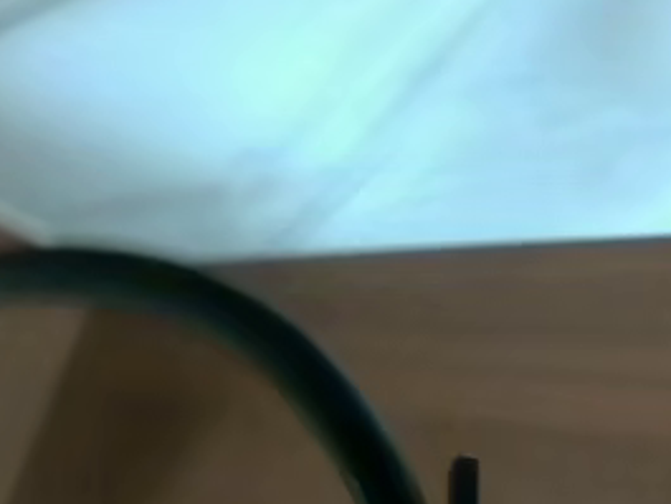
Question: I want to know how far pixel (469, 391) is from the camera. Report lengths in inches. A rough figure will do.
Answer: roughly 25 in

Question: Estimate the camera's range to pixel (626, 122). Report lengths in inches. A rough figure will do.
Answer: roughly 19 in

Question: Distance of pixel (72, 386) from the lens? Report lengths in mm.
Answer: roughly 1066 mm

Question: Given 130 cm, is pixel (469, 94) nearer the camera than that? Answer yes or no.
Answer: yes

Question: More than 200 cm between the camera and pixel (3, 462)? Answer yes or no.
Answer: no

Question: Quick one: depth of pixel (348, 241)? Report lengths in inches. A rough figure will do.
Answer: roughly 31 in

